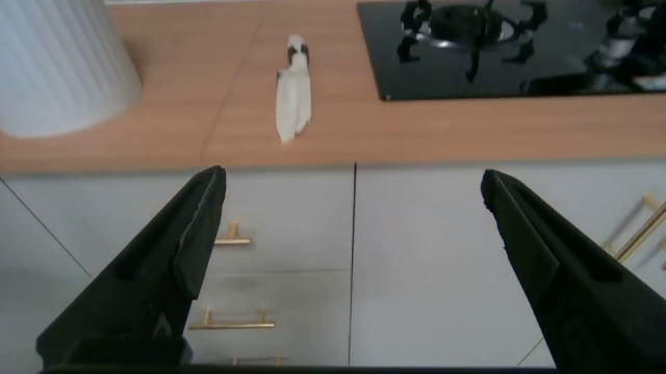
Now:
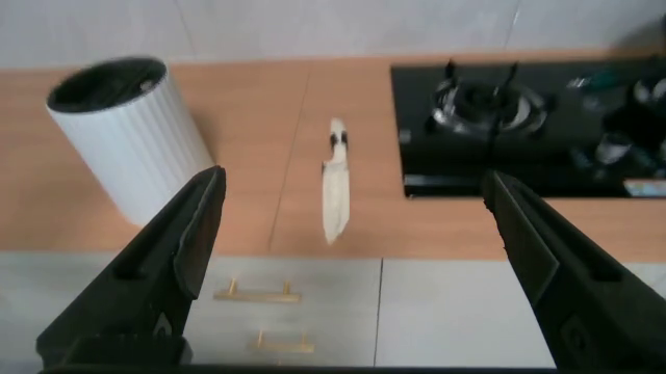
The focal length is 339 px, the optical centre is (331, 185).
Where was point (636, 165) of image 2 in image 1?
[642, 67]
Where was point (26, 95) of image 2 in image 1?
out of view
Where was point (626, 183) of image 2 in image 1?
[636, 80]
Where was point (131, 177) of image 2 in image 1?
[9, 59]
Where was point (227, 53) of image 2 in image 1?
[175, 2]
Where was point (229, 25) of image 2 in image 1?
out of view
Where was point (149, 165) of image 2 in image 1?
[38, 46]
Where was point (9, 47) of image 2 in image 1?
out of view
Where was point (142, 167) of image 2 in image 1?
[26, 47]
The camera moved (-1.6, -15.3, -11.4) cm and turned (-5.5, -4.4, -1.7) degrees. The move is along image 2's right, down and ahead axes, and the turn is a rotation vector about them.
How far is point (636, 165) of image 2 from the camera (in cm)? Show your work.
In image 1: (642, 67)
Lens distortion: small
With the camera's turn undone = (642, 67) rotated by (5.5, 4.4, 1.7) degrees = (713, 29)
Shift in y = 29 − 165 = -136 px
Pixels from centre = 29 − 185 = -156 px
Depth = (focal length × move down − pixels from centre × move ahead) / shift = (339 × (-15.3) − (-156) × (-11.4)) / (-136) = (-5186.7 − 1778.4) / (-136) = -6965.1 / (-136) = 51.2 cm
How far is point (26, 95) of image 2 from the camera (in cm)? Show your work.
In image 1: out of view, so can't triangulate
Estimated depth ≈ 74.7 cm
